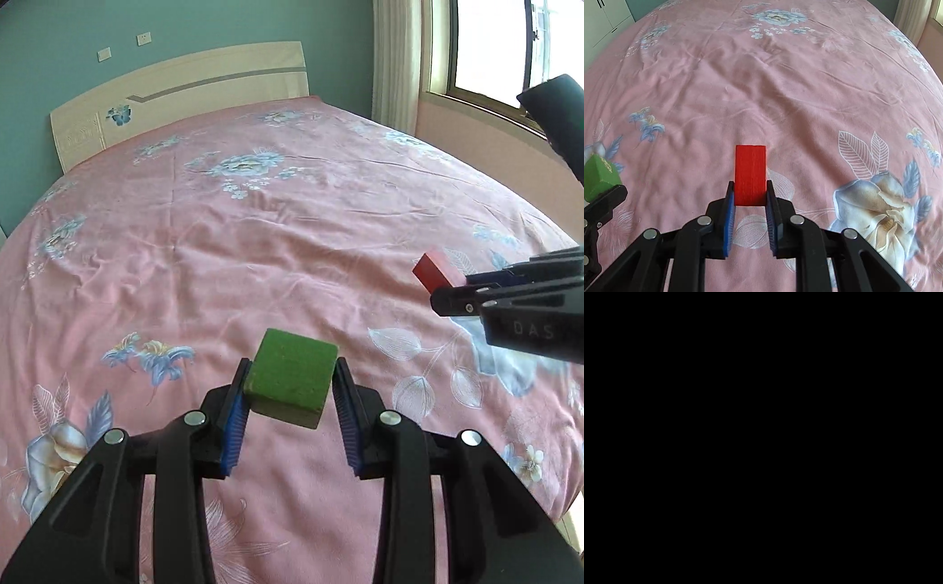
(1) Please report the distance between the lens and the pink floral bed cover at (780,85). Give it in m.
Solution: 0.342
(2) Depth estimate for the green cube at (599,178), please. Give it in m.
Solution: 0.084
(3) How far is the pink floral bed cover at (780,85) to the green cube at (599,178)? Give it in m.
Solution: 0.332
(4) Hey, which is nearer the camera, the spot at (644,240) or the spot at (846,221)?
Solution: spot at (644,240)
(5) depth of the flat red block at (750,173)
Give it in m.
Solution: 0.111
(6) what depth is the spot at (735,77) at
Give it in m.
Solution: 0.371
